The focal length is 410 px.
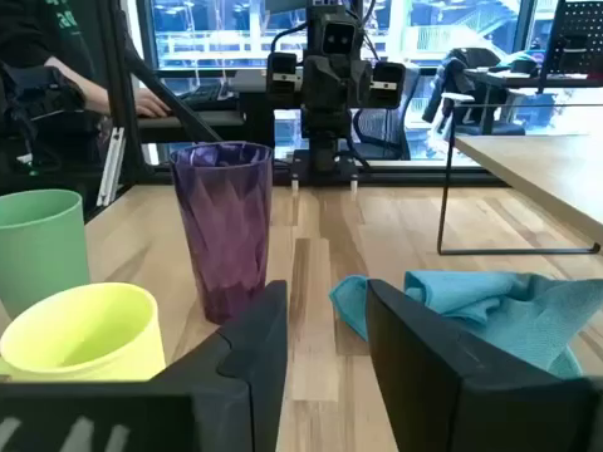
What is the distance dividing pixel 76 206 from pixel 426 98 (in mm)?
3844

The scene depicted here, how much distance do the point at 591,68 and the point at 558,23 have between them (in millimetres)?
331

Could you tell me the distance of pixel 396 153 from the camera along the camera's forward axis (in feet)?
9.528

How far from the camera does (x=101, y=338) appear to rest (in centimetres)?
29.4

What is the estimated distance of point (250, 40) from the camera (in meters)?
3.765

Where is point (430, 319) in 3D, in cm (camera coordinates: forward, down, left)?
(8.1, 1.9, -2.6)

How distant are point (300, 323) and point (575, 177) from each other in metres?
0.269

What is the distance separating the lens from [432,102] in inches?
143.57

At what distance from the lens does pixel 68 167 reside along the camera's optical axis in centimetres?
86.1

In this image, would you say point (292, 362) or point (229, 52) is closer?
point (292, 362)

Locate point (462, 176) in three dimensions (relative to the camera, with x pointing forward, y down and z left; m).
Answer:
(0.807, -0.097, -0.316)

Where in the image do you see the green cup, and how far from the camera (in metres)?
[27,245], 0.309 metres

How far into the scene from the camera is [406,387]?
0.261 ft

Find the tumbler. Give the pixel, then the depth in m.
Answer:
(222, 226), 0.345 m

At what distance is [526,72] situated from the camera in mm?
2503

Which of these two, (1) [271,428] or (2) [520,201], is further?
(2) [520,201]

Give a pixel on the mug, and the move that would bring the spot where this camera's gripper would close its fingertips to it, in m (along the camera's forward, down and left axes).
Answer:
(89, 333), offset (0.180, 0.058, 0.161)

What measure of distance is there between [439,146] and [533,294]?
3539 millimetres

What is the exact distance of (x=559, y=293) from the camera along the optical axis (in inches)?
13.35
